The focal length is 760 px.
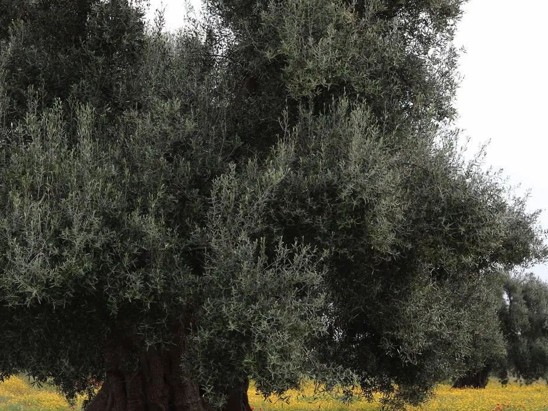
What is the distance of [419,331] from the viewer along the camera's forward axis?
679 inches

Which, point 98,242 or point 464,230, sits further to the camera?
point 464,230

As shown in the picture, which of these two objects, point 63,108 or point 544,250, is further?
point 544,250

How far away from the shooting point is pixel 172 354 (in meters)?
16.2

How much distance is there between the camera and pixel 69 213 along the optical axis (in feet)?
38.5

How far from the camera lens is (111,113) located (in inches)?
578

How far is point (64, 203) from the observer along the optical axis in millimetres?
11706

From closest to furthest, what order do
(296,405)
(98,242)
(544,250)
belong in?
(98,242) → (544,250) → (296,405)

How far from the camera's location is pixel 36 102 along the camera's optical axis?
13.8 m

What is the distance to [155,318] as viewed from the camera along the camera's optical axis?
43.9ft

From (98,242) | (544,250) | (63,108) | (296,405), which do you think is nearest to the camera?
(98,242)

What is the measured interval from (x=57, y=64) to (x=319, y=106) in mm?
5333

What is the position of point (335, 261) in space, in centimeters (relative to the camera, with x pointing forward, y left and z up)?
(1454, -112, -104)

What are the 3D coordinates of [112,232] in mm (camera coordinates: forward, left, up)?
(11870, 2570, -427)

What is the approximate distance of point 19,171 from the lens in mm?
12137

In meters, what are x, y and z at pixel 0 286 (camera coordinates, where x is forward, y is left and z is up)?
(11.28, 4.20, -1.25)

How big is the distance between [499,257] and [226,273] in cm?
753

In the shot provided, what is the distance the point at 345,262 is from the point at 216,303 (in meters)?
3.67

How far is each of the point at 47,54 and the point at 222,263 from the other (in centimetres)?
603

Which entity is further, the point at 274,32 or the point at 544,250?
the point at 544,250

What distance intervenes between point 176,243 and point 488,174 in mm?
6212

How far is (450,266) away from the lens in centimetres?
1545

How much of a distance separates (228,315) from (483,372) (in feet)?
146
